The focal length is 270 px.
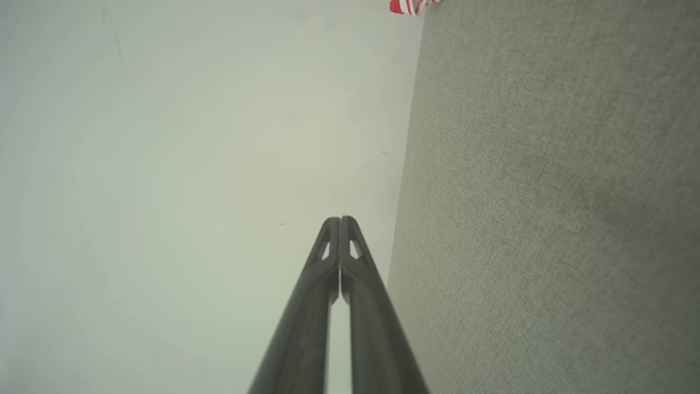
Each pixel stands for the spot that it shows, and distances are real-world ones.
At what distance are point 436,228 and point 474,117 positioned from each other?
4.98 inches

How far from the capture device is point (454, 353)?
0.859 feet

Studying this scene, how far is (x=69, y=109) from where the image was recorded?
1.417 ft

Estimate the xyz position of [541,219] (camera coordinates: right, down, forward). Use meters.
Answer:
(0.115, 0.002, 0.158)

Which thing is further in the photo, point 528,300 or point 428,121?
point 428,121

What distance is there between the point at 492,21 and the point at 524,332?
228 millimetres

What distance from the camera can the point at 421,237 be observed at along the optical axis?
1.147 ft

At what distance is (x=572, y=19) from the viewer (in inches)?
5.26

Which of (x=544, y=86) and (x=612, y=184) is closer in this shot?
(x=612, y=184)

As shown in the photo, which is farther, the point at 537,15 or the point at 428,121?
the point at 428,121

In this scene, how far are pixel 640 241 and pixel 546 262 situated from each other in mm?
51

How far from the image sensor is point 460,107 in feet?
0.82

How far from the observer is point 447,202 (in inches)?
10.91

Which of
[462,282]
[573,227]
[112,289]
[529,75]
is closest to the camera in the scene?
[573,227]

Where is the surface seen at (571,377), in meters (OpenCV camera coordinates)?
(0.122, 0.089, 0.140)

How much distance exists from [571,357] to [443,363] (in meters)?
0.17

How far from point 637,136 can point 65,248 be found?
804 mm

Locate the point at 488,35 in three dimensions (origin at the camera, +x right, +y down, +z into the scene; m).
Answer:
(0.108, -0.141, 0.204)

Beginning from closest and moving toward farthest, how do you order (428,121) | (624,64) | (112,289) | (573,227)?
(624,64) < (573,227) < (428,121) < (112,289)

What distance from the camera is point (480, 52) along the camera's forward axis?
21.6 cm

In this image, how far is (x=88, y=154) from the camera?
460 millimetres

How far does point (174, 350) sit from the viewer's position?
24.42 inches

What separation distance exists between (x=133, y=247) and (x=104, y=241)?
55mm
